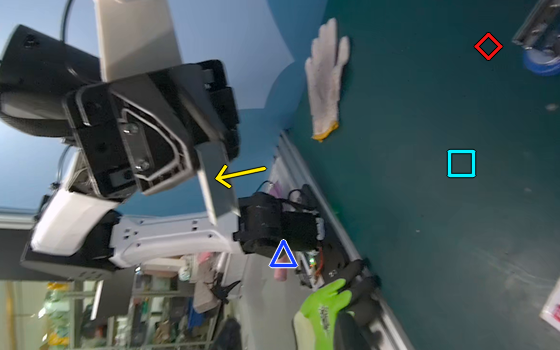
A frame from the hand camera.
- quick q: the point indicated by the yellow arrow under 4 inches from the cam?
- no
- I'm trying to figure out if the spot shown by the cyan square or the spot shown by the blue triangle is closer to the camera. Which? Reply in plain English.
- Of the spot shown by the blue triangle and the spot shown by the cyan square, the one nearer the lens is the spot shown by the cyan square.
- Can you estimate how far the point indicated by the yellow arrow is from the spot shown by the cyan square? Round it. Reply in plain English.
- The Euclidean distance from the spot shown by the cyan square to the point indicated by the yellow arrow measures 11 inches.
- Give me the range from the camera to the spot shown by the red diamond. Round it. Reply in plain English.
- The spot shown by the red diamond lies at roughly 12 inches from the camera.
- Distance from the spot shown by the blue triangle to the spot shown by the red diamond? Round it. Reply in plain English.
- The spot shown by the blue triangle lies at a distance from the spot shown by the red diamond of about 15 inches.
